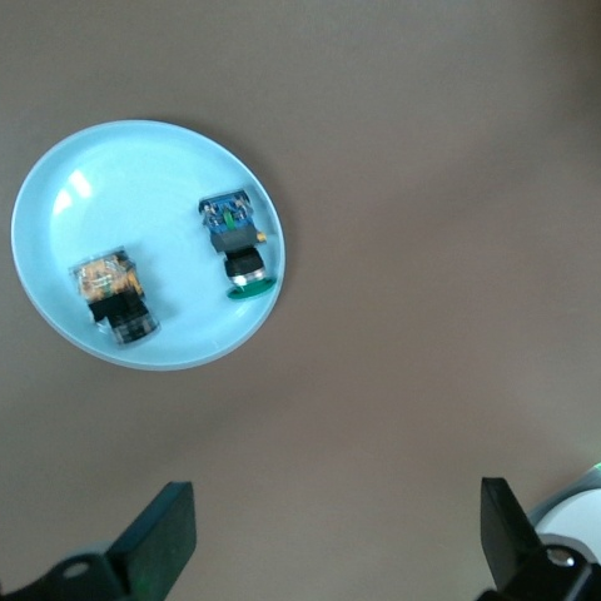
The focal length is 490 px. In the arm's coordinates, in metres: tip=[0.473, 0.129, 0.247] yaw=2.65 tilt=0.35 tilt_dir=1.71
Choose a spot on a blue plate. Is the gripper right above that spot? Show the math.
Blue plate: at (123, 182)
Going straight down, the gripper lands at: (290, 272)
Gap right in the image ≈ -0.114 m
Gap up in the image ≈ 0.080 m
Image right, in the arm's axes = (cos(yaw), sin(yaw)) = (cos(2.65), sin(2.65)) = (-0.882, 0.472)
Image up, in the arm's axes = (-sin(yaw), cos(yaw)) = (-0.472, -0.882)
Move = gap right × image right + gap up × image up = -0.114 × (-0.882, 0.472) + 0.080 × (-0.472, -0.882) = (0.063, -0.124) m
New position = tip + move = (0.473, 0.129) + (0.063, -0.124) = (0.536, 0.005) m
Distance to move = √(0.063² + (-0.124)²) = 0.139 m
Lined up (within 0.02 m)? 0.139 ≥ 0.02, so no
